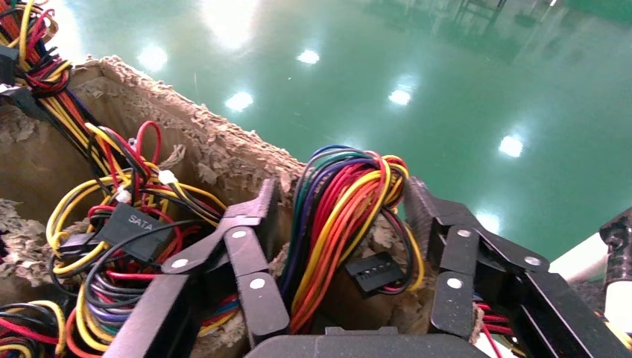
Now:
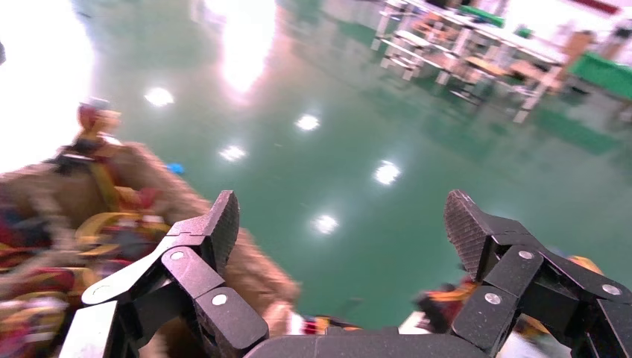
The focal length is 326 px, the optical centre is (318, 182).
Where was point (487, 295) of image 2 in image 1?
on the gripper
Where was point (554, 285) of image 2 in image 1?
on the gripper
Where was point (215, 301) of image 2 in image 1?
on the gripper
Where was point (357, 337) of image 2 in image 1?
on the gripper
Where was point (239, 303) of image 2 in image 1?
on the gripper
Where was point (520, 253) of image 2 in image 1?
on the gripper
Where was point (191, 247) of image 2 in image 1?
on the gripper
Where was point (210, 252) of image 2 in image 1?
on the gripper
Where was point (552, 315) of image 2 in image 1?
on the gripper
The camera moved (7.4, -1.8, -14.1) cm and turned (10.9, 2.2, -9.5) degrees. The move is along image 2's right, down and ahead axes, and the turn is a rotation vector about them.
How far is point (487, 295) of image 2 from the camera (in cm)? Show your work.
In image 1: it moves with the camera, so can't triangulate
Depth by eye ≈ 8.1 cm
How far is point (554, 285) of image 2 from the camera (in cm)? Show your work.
In image 1: it moves with the camera, so can't triangulate
Depth by eye ≈ 9.4 cm
